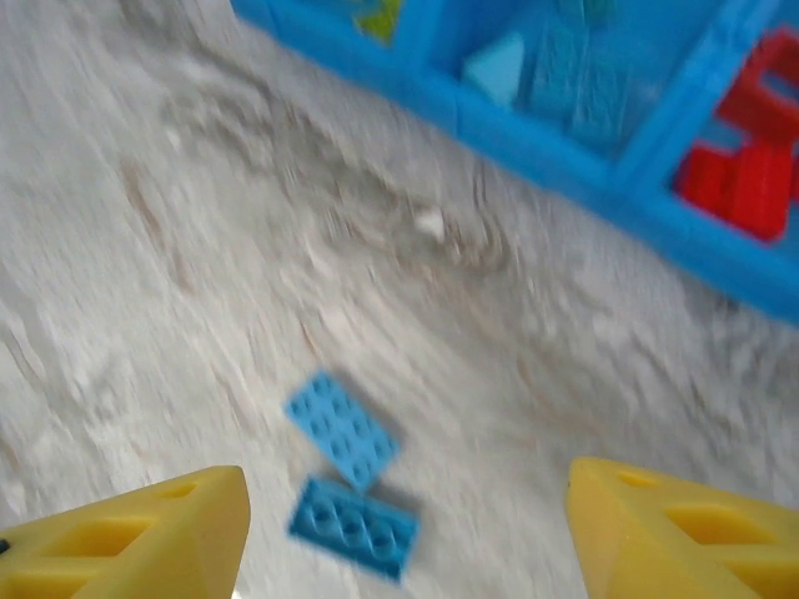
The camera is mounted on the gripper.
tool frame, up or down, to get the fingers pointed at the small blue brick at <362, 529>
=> Down.
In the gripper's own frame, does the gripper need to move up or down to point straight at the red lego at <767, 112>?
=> Up.
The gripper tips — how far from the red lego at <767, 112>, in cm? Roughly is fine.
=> 37 cm.
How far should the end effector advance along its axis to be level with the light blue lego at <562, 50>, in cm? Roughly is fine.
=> 32 cm.
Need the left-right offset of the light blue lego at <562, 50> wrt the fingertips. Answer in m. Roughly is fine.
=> Right by 0.12 m.
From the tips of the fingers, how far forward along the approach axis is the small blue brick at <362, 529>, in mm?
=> 103 mm.
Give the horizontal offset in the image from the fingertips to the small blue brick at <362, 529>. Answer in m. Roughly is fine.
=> Left by 0.02 m.
